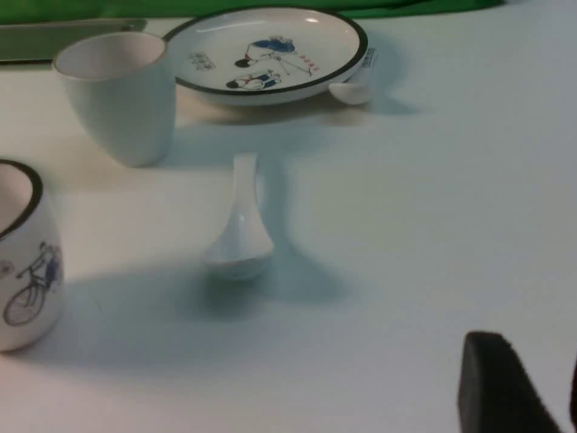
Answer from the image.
The true width of the plain white cup at (118, 97) is 6.5 cm.
End to end, the plain white cup at (118, 97) spans about 9.3 cm.
Going straight from the plain white cup at (118, 97) to the white spoon at (241, 224) covers 11.1 cm.
